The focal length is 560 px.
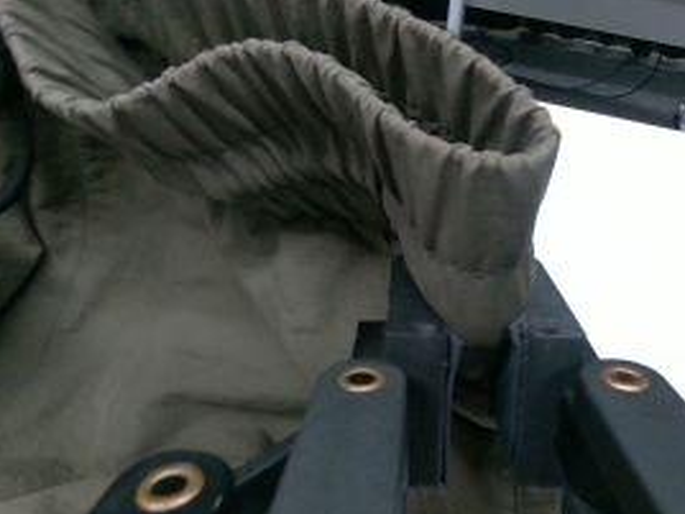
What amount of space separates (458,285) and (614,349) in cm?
20.6

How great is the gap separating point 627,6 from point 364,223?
1747mm

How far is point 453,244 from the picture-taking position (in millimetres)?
79

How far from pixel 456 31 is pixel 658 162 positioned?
1.385 metres

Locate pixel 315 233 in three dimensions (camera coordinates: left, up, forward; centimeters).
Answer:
(0.7, 0.6, 15.7)

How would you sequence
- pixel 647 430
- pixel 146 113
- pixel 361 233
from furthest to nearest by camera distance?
pixel 361 233, pixel 146 113, pixel 647 430

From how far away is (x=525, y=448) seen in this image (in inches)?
3.05

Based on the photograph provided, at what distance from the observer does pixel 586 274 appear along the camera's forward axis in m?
0.284

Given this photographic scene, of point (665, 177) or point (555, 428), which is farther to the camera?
point (665, 177)

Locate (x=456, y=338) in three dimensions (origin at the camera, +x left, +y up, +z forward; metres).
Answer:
(-0.017, -0.012, 0.081)

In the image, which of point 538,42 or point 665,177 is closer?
point 665,177

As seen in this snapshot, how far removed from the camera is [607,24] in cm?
156.6

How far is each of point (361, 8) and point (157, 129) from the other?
4.7 centimetres

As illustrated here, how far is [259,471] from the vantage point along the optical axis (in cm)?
6.7

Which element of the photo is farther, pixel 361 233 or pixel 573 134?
pixel 573 134

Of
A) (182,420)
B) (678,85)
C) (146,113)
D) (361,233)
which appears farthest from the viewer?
(678,85)

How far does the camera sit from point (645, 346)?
25.0 centimetres

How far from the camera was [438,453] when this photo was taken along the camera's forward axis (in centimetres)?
7.8

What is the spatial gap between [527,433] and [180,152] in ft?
0.306

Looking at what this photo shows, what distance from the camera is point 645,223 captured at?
31.2cm

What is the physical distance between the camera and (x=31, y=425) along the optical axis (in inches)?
8.33

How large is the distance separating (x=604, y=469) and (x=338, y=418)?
0.031 metres

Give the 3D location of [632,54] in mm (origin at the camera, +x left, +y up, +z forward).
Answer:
(-1037, 726, 1870)
